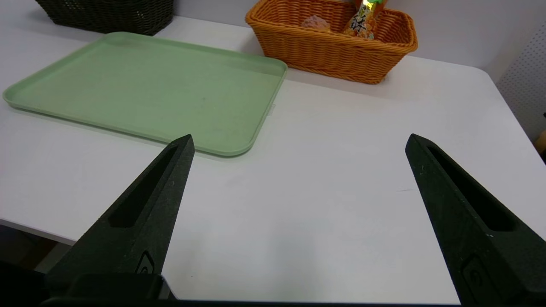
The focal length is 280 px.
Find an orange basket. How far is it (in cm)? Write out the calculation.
Pixel: (333, 47)
Edge pixels: (259, 42), (417, 42)
Size in pixels = 417 − 259 = 158 px
True size ≈ 26.8 cm
Depth = focal length × true size / size in pixels = 280 × 26.8 / 158 = 47.5 cm
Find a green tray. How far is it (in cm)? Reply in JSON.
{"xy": [140, 89], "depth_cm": 44.6}
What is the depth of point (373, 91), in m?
0.50
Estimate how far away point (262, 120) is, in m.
0.41
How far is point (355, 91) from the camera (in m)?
0.49
